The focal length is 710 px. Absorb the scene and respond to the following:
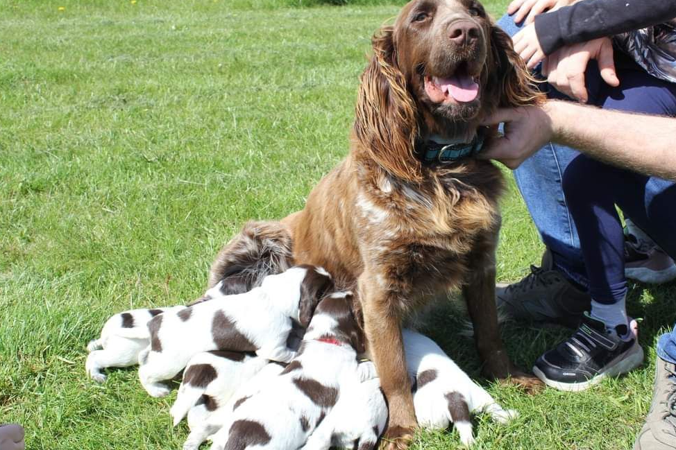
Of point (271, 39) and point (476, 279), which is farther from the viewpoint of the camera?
point (271, 39)

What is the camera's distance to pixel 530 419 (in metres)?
2.60

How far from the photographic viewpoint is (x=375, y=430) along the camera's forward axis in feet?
8.10

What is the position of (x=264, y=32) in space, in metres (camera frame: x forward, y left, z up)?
(11.08, 1.16, 3.02)

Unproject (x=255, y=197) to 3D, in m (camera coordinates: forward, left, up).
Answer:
(4.59, 0.54, 0.18)

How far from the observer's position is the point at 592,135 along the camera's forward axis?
2482 mm

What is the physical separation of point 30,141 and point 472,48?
14.4ft

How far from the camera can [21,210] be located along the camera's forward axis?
4.37 meters

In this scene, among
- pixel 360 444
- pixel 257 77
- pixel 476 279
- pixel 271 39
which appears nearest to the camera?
pixel 360 444

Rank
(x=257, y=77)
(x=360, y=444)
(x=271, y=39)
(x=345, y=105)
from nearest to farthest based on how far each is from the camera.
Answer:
(x=360, y=444) → (x=345, y=105) → (x=257, y=77) → (x=271, y=39)

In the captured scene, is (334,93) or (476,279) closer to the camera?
(476,279)

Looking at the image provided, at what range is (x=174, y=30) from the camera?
1138 centimetres

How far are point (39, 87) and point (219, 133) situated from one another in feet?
8.65

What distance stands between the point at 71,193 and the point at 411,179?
2.87m

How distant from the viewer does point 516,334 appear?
333 centimetres

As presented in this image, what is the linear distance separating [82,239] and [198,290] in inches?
34.6

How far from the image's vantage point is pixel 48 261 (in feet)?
12.3

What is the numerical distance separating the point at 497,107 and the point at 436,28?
16.1 inches

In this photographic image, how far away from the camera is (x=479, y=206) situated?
8.96 feet

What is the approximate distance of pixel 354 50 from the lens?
9.58 metres

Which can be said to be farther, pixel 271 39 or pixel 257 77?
pixel 271 39

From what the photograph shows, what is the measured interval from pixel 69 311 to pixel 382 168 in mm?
1566

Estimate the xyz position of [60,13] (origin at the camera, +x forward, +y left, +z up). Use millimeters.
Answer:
(13231, 5176, 3953)
